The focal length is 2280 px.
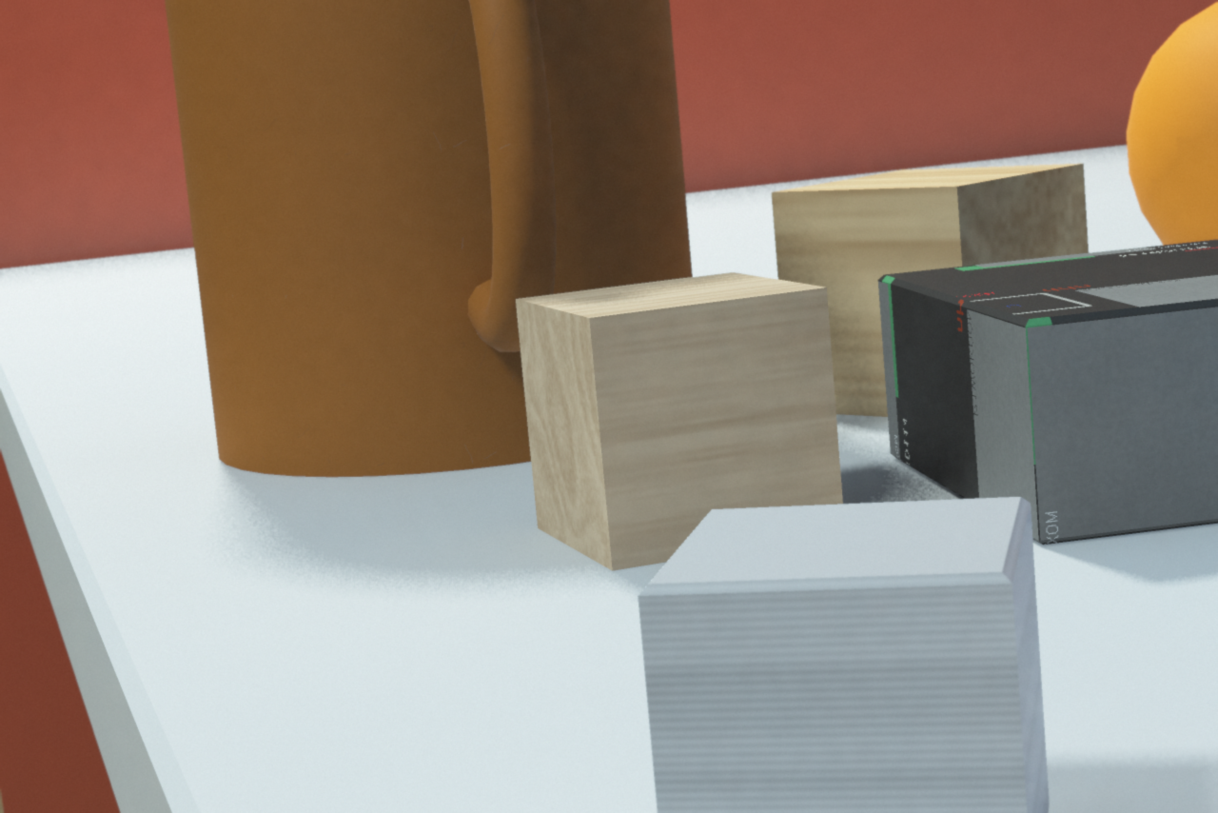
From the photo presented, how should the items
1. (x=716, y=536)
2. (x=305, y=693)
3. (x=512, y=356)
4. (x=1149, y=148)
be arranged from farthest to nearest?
(x=1149, y=148) → (x=512, y=356) → (x=305, y=693) → (x=716, y=536)

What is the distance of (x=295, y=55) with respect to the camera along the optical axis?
37.9 centimetres

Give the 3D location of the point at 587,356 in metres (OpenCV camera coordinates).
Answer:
(-0.003, -0.007, 0.299)

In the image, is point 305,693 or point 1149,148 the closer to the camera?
point 305,693

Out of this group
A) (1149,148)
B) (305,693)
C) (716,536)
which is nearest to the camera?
(716,536)

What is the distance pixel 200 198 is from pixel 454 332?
56 mm

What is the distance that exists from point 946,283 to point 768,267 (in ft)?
1.127

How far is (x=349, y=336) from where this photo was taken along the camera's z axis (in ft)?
1.263

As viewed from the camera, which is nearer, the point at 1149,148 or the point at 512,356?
the point at 512,356

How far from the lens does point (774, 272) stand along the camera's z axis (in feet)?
2.181

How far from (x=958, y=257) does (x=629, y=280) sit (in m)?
0.057

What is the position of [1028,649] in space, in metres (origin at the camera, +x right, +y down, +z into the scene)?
(0.033, 0.019, 0.178)

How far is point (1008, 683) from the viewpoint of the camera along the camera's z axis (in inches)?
6.54

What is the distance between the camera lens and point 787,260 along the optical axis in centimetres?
41.0

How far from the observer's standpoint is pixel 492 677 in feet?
0.835

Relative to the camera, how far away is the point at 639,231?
39.8 centimetres

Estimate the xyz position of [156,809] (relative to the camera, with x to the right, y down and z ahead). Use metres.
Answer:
(-0.048, 0.043, 0.243)

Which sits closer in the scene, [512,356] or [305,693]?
[305,693]

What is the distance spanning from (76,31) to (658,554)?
2.376ft

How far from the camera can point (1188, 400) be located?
293 mm

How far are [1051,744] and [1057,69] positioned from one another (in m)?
0.928

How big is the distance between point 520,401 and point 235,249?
0.187 feet

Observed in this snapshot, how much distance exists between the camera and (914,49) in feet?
3.545
